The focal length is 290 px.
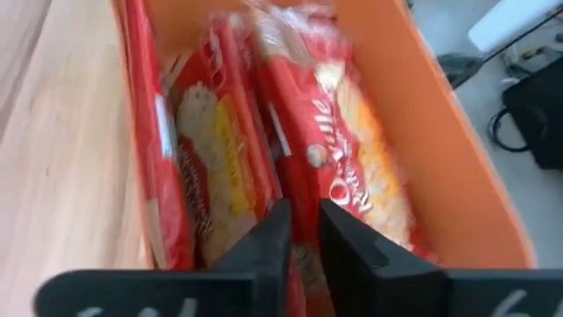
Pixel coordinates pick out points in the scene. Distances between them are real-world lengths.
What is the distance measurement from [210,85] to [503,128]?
7.484 ft

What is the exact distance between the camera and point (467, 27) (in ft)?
6.939

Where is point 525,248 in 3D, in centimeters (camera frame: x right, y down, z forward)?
(12.7, 4.6, 14.5)

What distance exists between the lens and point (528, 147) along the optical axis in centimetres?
184.2

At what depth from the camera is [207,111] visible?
0.489 feet

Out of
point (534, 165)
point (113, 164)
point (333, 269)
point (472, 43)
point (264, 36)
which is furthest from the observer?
point (472, 43)

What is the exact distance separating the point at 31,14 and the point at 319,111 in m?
0.260

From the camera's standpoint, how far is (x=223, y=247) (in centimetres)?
12.8

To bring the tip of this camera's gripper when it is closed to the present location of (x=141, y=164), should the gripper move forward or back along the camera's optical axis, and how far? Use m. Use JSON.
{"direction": "forward", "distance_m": 0.027}

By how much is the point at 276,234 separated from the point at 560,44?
334.7 cm

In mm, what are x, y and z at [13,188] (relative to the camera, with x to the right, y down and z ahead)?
(-173, 19, 182)

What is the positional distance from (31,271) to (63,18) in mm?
203

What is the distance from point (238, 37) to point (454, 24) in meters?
2.496

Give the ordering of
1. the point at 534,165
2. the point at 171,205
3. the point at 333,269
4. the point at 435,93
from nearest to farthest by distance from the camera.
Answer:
the point at 333,269
the point at 171,205
the point at 435,93
the point at 534,165

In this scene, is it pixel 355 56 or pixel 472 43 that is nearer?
pixel 355 56

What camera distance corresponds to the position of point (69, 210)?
188 millimetres

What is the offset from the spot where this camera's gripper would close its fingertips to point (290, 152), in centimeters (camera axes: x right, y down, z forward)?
(-0.6, -2.2, 1.7)

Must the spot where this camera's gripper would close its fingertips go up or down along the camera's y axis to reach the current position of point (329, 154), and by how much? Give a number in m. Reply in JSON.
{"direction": "up", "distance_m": 0.021}

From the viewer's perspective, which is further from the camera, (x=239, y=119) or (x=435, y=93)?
(x=435, y=93)

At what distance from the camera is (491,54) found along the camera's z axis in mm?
2090

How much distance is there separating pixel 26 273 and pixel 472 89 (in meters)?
2.320

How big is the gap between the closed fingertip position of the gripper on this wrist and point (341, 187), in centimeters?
2.5

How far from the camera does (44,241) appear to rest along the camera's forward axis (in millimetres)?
177

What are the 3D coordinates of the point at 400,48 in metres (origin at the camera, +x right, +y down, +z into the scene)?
(0.086, -0.079, 0.201)

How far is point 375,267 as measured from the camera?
2.30 inches

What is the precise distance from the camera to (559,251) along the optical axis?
5.196 feet

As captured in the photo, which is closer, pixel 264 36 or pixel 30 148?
pixel 264 36
